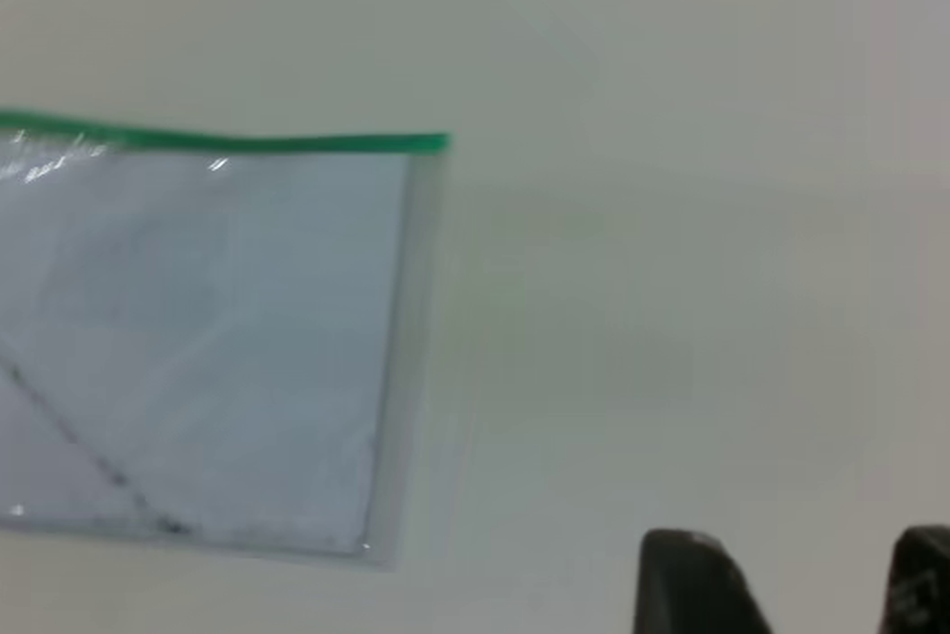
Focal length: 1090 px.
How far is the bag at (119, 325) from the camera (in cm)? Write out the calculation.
True size ≈ 20.9 cm
Edge pixels: (100, 534), (137, 129)
Size in pixels = √((137 - 100)² + (534 - 129)²) = 407 px
Distance = focal length · true size / size in pixels = 1090 · 20.9 / 407 = 56.0 cm
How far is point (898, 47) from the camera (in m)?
0.546
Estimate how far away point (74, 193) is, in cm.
58.2
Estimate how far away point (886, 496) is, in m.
0.457
